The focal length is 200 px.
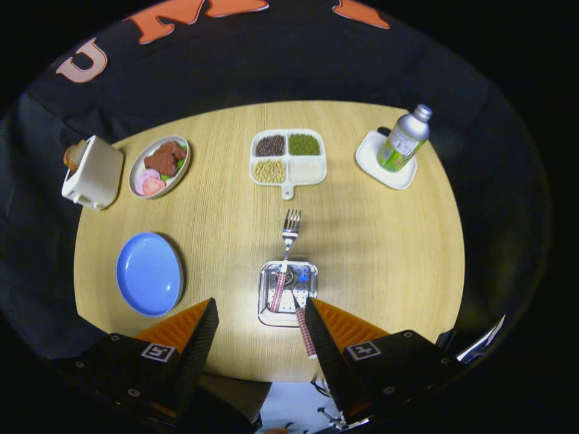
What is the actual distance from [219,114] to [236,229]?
405 millimetres

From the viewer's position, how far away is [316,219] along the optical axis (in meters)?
0.347

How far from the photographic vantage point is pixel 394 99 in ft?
1.491

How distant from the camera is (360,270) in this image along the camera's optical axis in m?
0.309

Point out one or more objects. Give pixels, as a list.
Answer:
- wire cutlery holder (287, 293)

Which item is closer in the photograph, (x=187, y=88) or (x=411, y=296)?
(x=411, y=296)

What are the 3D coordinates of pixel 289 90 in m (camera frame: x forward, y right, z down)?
(0.490, 0.019, -0.447)

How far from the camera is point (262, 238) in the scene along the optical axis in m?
0.342

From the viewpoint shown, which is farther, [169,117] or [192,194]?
[169,117]

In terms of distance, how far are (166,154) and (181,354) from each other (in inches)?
19.50

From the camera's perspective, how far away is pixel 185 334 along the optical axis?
79 millimetres

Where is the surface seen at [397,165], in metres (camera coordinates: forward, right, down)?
(0.338, 0.217, -0.117)

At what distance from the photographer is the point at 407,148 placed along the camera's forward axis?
27.8cm

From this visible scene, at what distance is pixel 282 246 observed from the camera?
334 mm

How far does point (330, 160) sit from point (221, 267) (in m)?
0.322

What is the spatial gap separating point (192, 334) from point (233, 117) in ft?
1.826

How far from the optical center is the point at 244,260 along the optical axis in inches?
12.98

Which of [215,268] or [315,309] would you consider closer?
[315,309]
